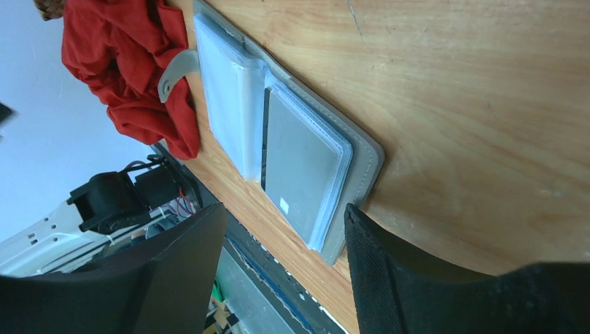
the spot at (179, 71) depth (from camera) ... 0.236 m
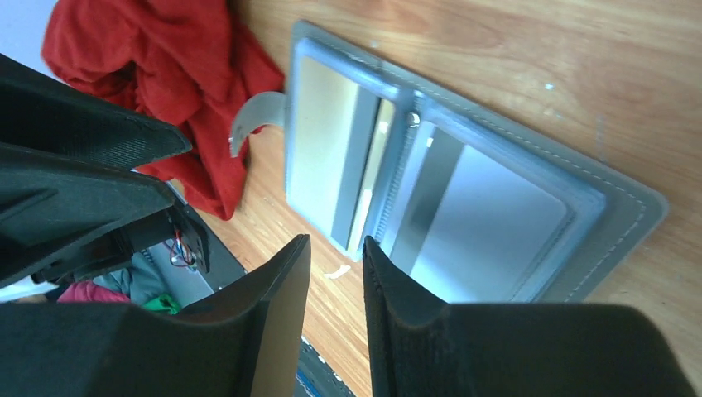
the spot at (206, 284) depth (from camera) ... 0.498 m
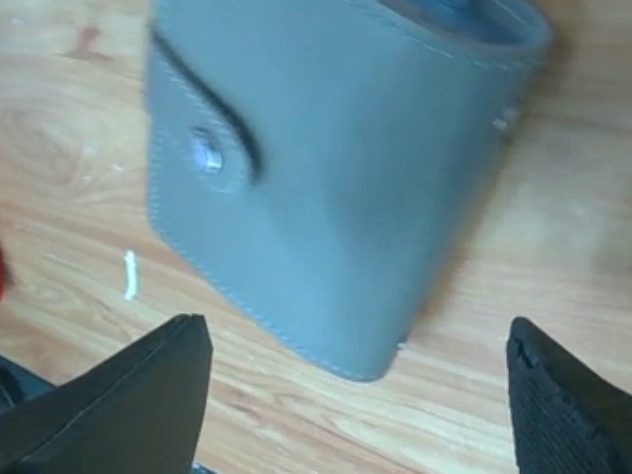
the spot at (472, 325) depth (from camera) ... 0.187 m
